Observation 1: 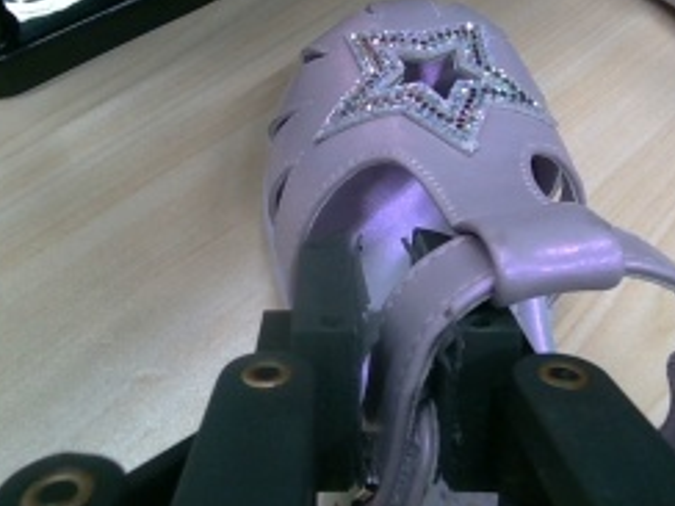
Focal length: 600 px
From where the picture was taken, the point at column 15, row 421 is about 129 millimetres away.
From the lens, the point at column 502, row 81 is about 112 millimetres away.
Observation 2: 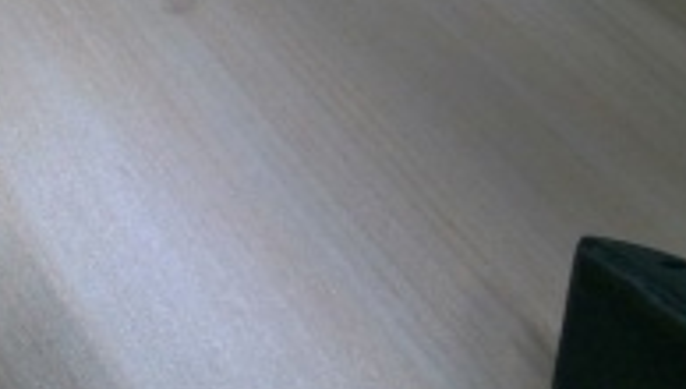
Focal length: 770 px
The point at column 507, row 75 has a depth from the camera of 138 millimetres.
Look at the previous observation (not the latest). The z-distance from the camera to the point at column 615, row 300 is 161 millimetres.
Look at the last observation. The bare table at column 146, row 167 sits 118 millimetres from the camera.
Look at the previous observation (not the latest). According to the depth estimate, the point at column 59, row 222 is 153 millimetres from the camera.
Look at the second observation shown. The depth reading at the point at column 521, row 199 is 125 millimetres.
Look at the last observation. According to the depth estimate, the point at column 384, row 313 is 111 millimetres from the camera.
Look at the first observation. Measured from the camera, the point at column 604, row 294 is 161 millimetres away.
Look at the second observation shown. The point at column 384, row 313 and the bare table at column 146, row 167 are 42 millimetres apart.
